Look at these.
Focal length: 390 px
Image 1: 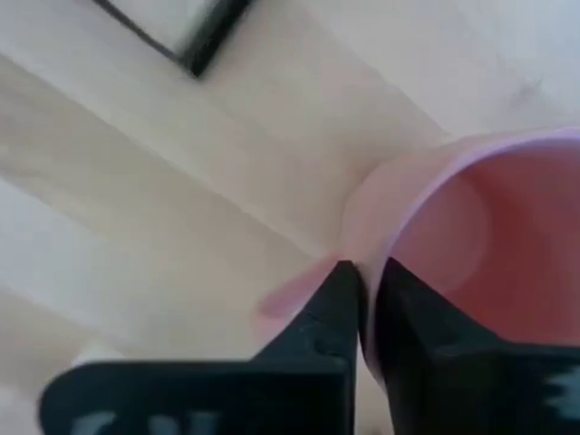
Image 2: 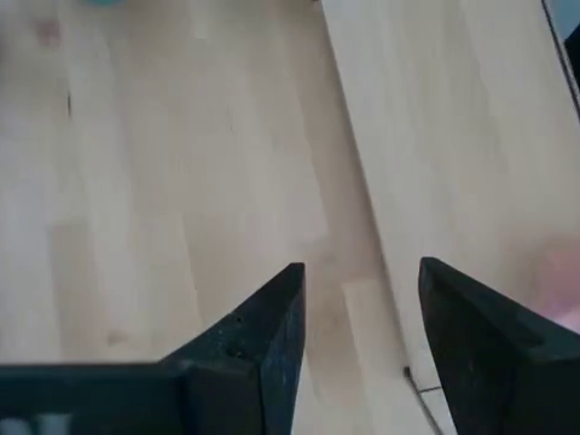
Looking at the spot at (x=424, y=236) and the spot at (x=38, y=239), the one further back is the spot at (x=38, y=239).
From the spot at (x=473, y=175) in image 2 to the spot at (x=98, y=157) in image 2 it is 37 cm.
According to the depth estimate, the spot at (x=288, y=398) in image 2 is 8 cm from the camera.
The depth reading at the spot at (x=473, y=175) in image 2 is 33 cm.
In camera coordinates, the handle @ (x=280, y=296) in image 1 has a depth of 21 cm.
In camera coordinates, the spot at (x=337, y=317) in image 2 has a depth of 37 cm.
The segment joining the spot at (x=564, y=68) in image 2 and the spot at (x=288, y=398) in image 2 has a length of 40 cm.
